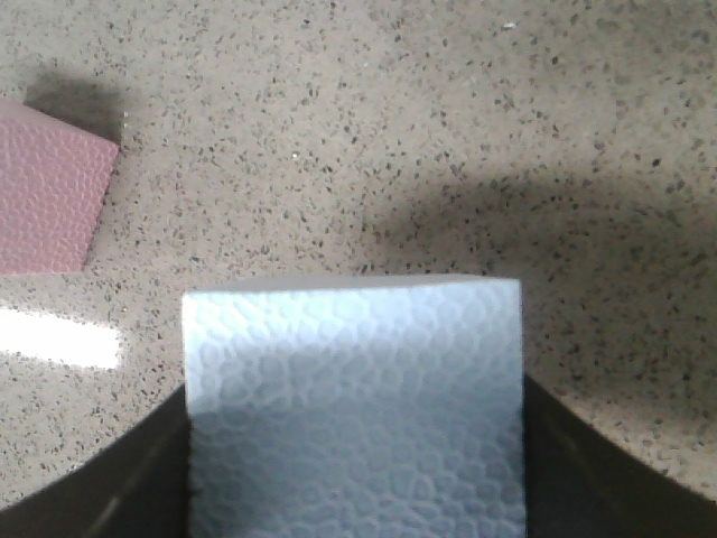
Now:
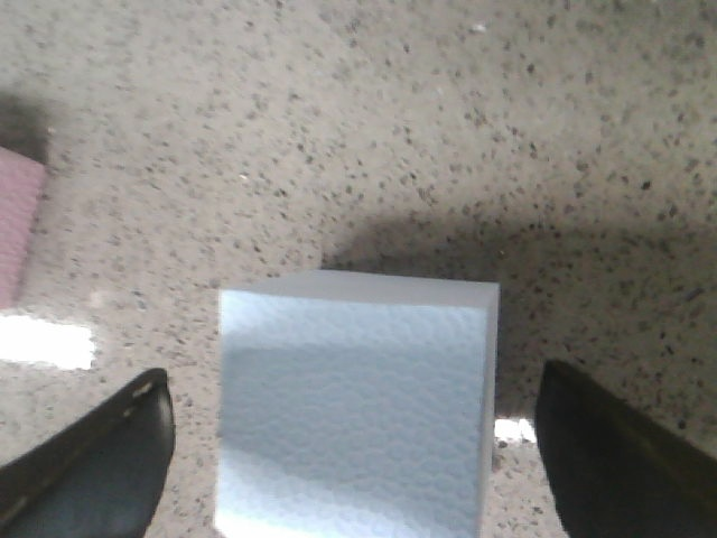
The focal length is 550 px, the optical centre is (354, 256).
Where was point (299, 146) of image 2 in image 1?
[346, 128]
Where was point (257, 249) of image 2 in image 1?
[304, 219]
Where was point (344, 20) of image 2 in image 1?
[390, 18]
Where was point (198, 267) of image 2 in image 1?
[251, 235]
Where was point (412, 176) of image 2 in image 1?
[446, 154]
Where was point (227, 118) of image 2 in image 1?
[283, 103]
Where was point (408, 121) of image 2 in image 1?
[444, 106]
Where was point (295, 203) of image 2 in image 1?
[339, 178]
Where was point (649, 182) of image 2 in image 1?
[659, 159]
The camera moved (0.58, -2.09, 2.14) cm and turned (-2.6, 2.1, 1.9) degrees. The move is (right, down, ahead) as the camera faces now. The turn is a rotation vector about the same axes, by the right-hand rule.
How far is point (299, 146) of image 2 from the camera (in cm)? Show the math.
Same point in image 1: (346, 128)
Lens distortion: small
With the camera's turn undone = (346, 128) rotated by (2.6, -2.1, -1.9) degrees = (321, 102)
Disparity in y = 102 - 146 = -44 px
Pixels from centre = 102 - 256 = -154 px
Depth = (focal length × move down - pixels from centre × move ahead) / disparity = (550 × (-2.09) - (-154) × 2.14) / (-44) = (-1149.5 - (-329.56)) / (-44) = -819.94 / (-44) = 18.6 cm
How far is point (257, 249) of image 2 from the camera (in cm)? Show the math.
Same point in image 1: (304, 219)
Lens distortion: small
With the camera's turn undone = (304, 219) rotated by (2.6, -2.1, -1.9) degrees = (282, 196)
Disparity in y = 196 - 249 = -53 px
Pixels from centre = 196 - 256 = -60 px
Depth = (focal length × move down - pixels from centre × move ahead) / disparity = (550 × (-2.09) - (-60) × 2.14) / (-53) = (-1149.5 - (-128.4)) / (-53) = -1021.1 / (-53) = 19.3 cm
